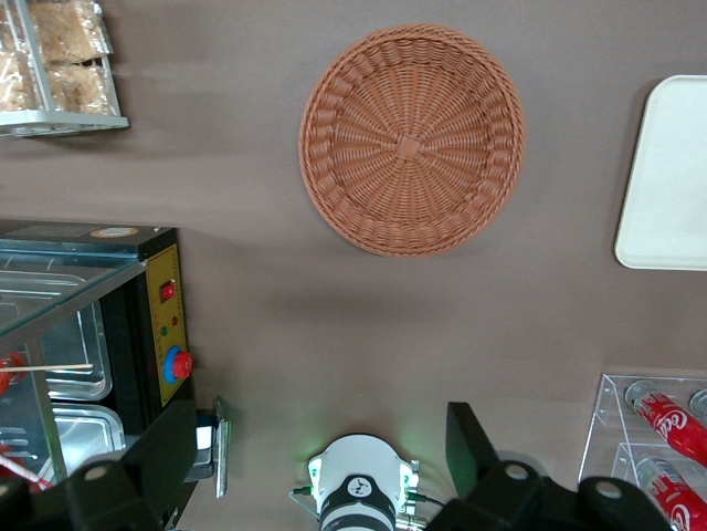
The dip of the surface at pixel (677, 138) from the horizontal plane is 0 deg.
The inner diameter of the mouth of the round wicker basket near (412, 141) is 27.6 cm.
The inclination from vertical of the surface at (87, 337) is 83 deg.
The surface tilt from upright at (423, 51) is 30 deg.
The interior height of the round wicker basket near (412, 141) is 4.6 cm.
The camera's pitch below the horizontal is 72 deg.
